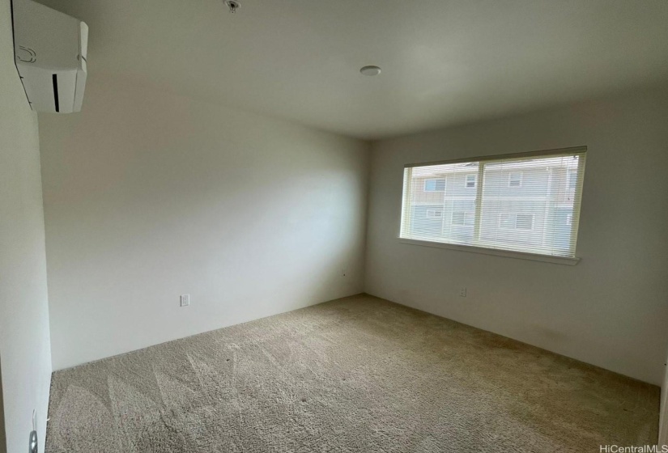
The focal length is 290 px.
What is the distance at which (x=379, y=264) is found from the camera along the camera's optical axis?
4543mm

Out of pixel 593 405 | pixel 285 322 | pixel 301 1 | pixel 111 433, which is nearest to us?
pixel 301 1

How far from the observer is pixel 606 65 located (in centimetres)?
201

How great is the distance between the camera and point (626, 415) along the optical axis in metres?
2.01

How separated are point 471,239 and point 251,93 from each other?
2.94 meters

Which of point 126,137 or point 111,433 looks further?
point 126,137

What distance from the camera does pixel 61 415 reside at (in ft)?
6.07

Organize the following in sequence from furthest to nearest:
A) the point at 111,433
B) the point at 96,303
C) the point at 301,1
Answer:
the point at 96,303 > the point at 111,433 > the point at 301,1

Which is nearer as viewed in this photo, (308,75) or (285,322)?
(308,75)

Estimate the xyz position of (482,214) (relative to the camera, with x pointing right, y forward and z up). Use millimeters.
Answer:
(1764, 3445, 140)

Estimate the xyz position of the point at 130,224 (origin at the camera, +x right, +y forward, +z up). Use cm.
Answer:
(-184, 261, 2)

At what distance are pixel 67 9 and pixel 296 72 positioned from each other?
1.34 m

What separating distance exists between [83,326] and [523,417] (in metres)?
3.46

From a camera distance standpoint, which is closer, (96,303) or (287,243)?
(96,303)

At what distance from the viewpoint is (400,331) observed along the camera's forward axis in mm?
3314

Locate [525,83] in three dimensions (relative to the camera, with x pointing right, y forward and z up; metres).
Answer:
(1.54, 2.32, 1.14)

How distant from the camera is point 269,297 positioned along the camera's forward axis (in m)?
3.66

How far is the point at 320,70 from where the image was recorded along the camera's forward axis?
7.20ft

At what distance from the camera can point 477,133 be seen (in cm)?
340

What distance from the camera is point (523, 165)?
3121 millimetres

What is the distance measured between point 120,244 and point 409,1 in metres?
2.85

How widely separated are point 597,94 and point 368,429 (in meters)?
3.26

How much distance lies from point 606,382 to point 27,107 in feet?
14.9
